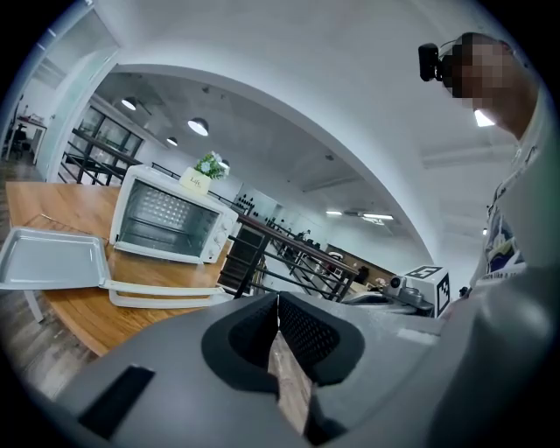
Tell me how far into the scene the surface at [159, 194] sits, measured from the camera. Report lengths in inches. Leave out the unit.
19.2
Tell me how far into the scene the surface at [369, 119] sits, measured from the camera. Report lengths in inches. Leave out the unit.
52.6
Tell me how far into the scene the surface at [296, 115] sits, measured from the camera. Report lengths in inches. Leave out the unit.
46.6
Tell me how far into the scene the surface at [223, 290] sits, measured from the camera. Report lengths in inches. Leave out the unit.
14.8
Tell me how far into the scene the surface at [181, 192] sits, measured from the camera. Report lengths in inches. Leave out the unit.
14.5
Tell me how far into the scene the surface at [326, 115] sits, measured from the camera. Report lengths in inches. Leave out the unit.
46.8
